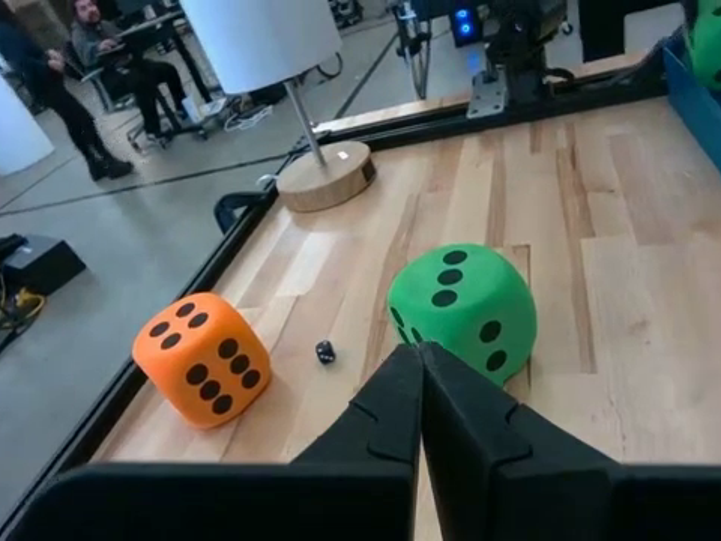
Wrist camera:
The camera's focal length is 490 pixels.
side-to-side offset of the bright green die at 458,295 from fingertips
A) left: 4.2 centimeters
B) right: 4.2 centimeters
B) right: 4.2 centimeters
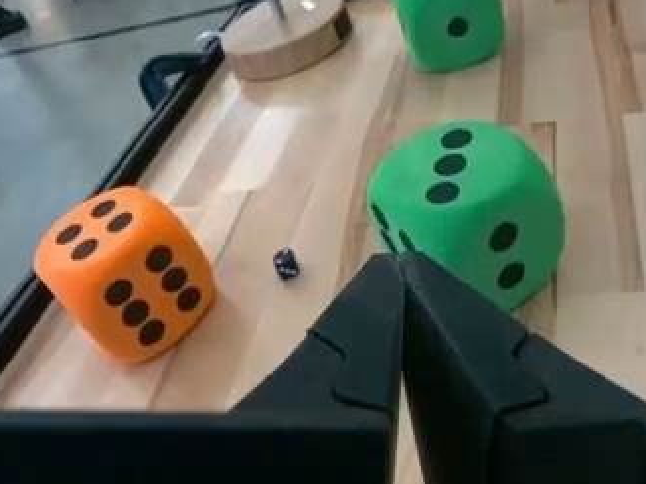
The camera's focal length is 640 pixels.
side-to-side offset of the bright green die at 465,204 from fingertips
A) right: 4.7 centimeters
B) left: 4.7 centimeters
A) right: 4.7 centimeters
